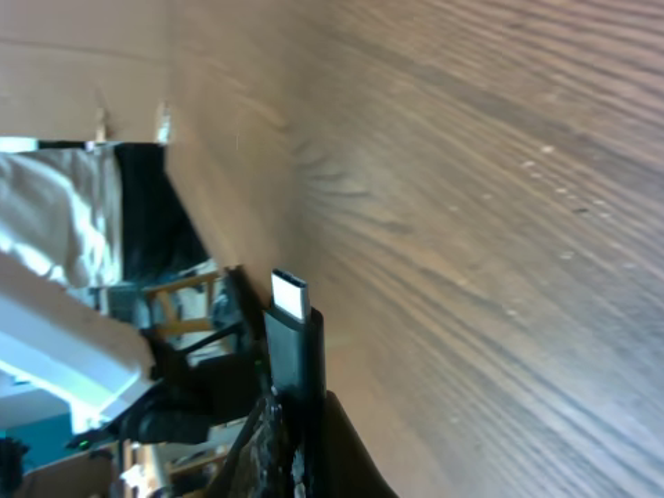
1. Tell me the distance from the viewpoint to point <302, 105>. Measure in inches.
Maybe 15.1 in.
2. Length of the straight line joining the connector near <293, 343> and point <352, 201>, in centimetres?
About 26.5 cm, straight-line.
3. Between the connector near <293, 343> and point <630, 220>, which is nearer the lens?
the connector near <293, 343>
